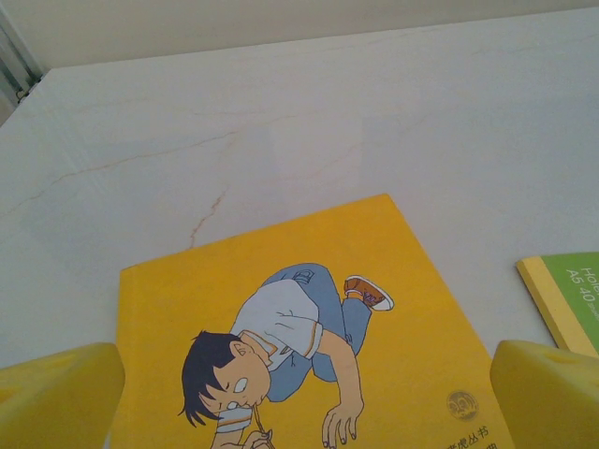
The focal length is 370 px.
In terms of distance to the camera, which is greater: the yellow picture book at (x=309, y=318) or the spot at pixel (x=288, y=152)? That would be the spot at pixel (x=288, y=152).
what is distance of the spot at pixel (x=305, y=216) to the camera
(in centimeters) I'd estimate 20.1 centimeters.
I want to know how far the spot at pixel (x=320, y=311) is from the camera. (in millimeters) 160 millimeters, roughly.
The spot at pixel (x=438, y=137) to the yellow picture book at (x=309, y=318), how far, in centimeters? 16.5 centimeters or so.
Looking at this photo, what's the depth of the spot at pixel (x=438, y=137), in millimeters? It's roughly 252 millimeters from the lens.
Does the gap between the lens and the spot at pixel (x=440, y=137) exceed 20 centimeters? Yes
